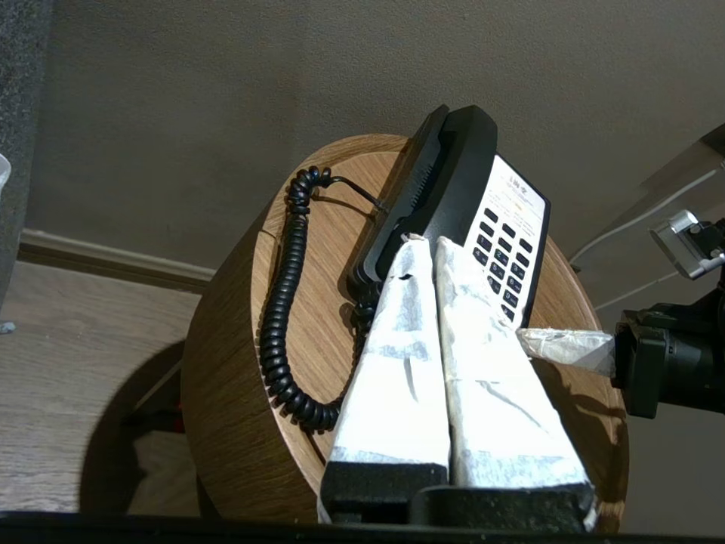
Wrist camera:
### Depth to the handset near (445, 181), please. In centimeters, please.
about 39.4 cm

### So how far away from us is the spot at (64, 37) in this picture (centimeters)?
about 49.0 cm

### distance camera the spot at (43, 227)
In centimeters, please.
about 75.4 cm

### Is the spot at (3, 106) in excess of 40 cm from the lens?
no

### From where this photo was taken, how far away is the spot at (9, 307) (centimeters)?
about 76.3 cm

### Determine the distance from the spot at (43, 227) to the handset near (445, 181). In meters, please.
about 0.652 m

